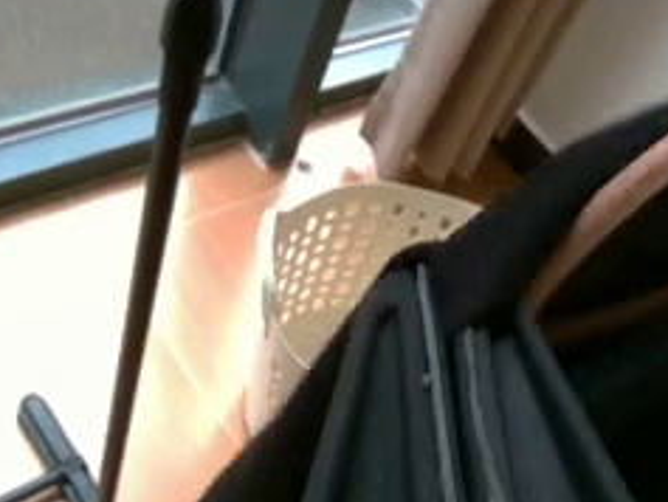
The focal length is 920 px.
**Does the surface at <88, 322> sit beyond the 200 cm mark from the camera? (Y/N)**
N

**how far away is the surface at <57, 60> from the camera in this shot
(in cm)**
Around 142 cm.

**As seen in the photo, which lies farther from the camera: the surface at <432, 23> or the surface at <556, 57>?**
It would be the surface at <556, 57>.

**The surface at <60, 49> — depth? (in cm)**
Depth: 141 cm.

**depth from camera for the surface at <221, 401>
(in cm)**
About 133 cm from the camera.

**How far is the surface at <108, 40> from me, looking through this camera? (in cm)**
Roughly 145 cm.

